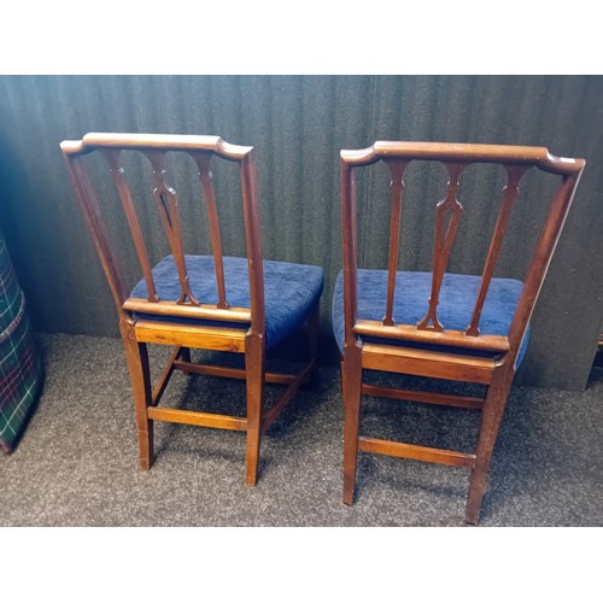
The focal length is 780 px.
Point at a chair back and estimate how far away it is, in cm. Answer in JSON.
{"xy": [449, 230], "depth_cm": 163.5}
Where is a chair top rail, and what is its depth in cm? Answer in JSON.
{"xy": [463, 154], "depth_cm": 154.1}
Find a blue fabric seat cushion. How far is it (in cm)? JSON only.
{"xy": [419, 304], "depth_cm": 191.1}
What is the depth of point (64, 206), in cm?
255.6
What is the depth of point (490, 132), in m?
2.112
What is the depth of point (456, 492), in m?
2.105
